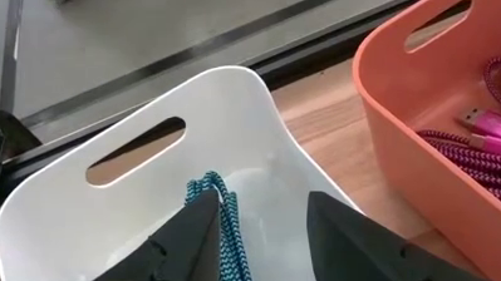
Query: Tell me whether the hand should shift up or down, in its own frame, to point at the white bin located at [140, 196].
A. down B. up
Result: A.
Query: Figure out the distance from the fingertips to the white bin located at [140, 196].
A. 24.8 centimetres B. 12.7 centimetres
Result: B.
